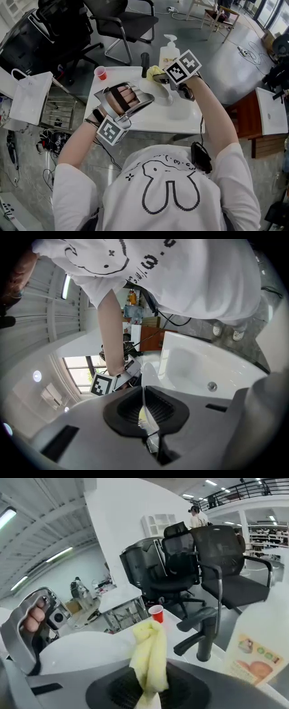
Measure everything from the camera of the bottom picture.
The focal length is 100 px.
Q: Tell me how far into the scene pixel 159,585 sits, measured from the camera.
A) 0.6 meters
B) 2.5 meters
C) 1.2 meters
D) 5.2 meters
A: C) 1.2 meters
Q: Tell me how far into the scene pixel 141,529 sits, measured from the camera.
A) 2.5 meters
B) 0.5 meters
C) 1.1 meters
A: A) 2.5 meters
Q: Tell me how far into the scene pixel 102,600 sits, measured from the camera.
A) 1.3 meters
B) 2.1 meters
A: A) 1.3 meters
